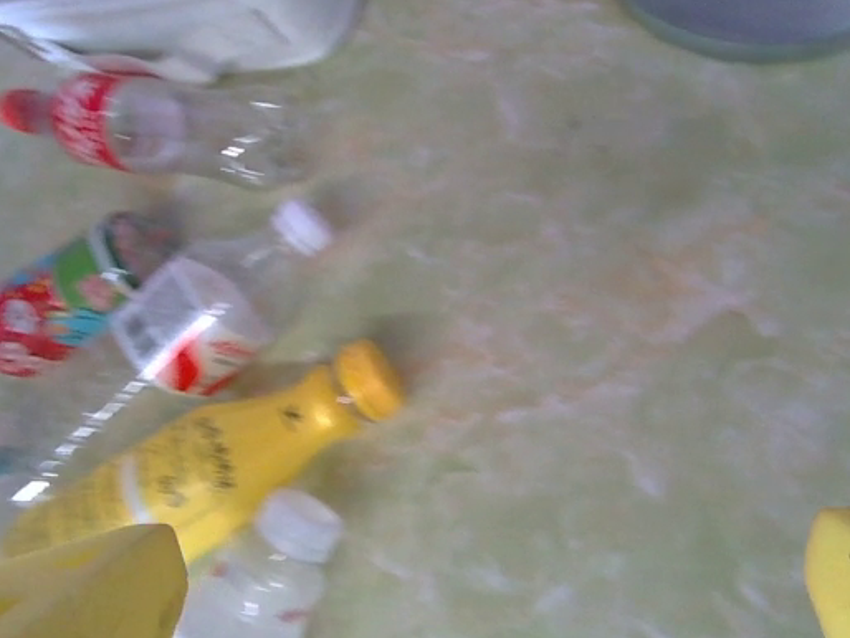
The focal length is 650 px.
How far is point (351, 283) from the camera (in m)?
0.381
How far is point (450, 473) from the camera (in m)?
0.335
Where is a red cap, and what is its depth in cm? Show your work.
Location: (22, 108)
Edges: (22, 90), (22, 131)
Size in pixels = 131 - 90 = 41 px
True size ≈ 2.9 cm
Distance from the camera = focal length · true size / size in pixels = 650 · 2.9 / 41 = 46.0 cm
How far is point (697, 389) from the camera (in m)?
0.310
